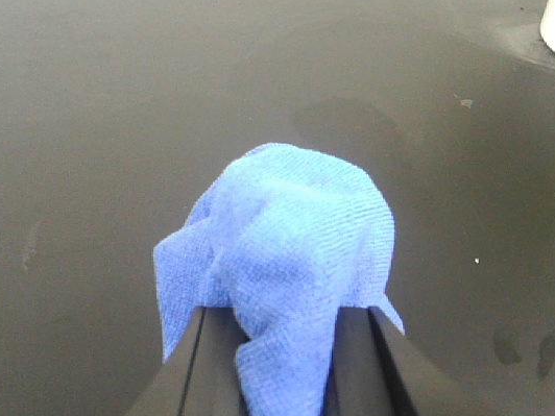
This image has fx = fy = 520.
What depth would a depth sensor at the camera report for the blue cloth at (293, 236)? 104 mm
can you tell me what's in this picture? a crumpled light blue cloth sits on a dark, smudged surface by the gripper's dark fingers, with a bit of something white at the top right corner.
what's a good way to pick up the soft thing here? pinch a raised fold of the fabric between the fingers and lift it gently.
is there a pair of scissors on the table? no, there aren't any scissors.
